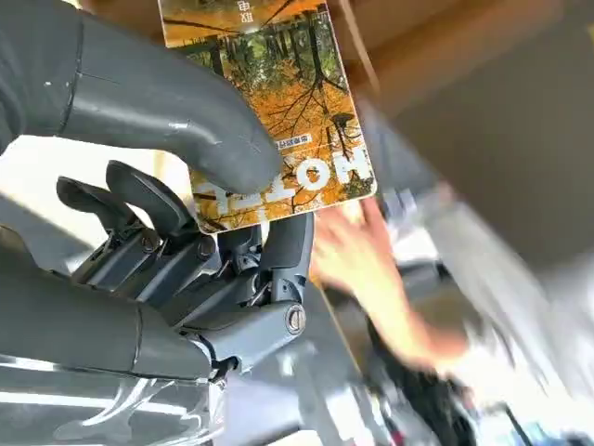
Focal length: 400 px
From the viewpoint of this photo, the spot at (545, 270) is 20.0 centimetres away.
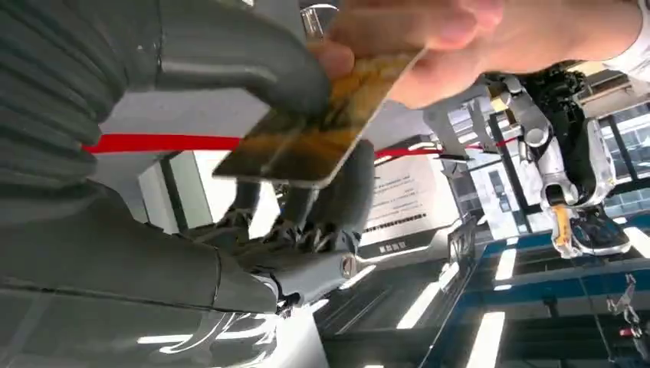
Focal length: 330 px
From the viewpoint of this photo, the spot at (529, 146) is 151.1 centimetres away.
